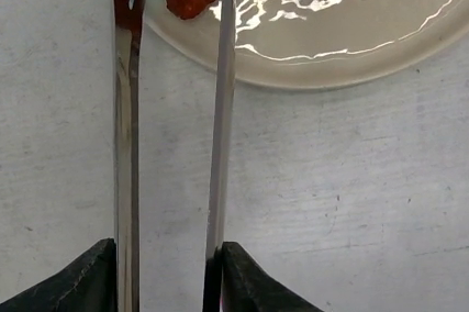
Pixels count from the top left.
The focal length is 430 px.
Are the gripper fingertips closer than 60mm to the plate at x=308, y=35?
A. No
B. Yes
A
